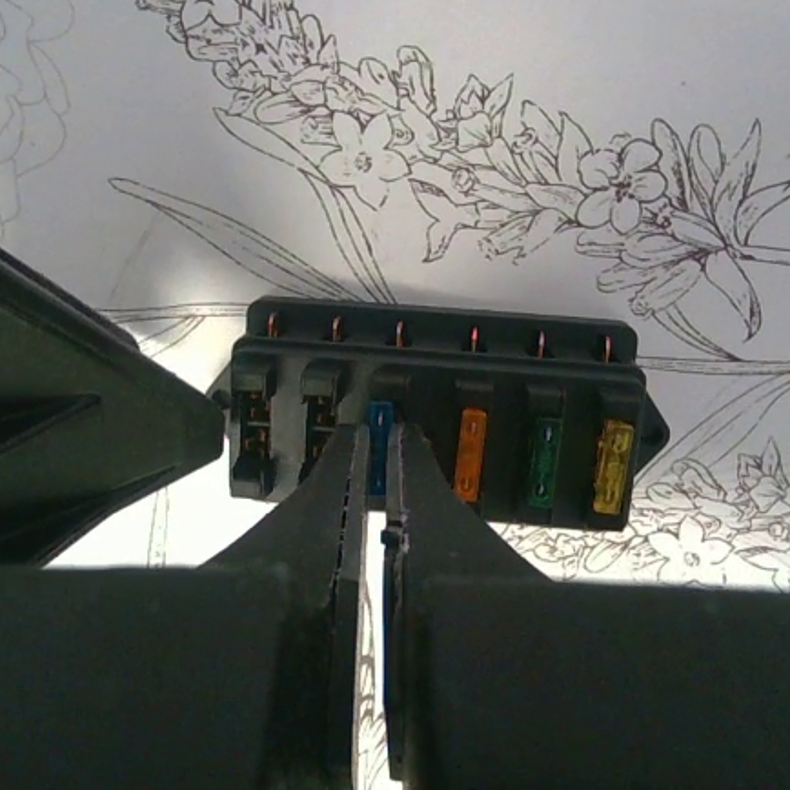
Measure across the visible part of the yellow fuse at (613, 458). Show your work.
Real size ≈ 1.9 cm
Endpoints: (606, 512), (619, 421)
Apparent size = √((619 - 606)² + (512 - 421)²) = 92 px
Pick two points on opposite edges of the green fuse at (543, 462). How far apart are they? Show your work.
Real size ≈ 1.9 cm
Endpoints: (540, 506), (548, 418)
Apparent size = √((548 - 540)² + (506 - 418)²) = 88 px
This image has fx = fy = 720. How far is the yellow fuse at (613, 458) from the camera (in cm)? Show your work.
Depth = focal length × real size / apparent size = 720 × 1.9 / 92 = 14.9 cm
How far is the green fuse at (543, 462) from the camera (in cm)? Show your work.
Depth = focal length × real size / apparent size = 720 × 1.9 / 88 = 15.5 cm
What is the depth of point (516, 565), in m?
0.08
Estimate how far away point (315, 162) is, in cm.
17.5
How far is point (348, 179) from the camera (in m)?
0.17
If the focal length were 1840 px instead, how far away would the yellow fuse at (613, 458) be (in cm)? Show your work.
Depth = focal length × real size / apparent size = 1840 × 1.9 / 92 = 38.0 cm
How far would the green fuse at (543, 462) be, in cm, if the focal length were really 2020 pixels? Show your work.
Depth = focal length × real size / apparent size = 2020 × 1.9 / 88 = 43.6 cm
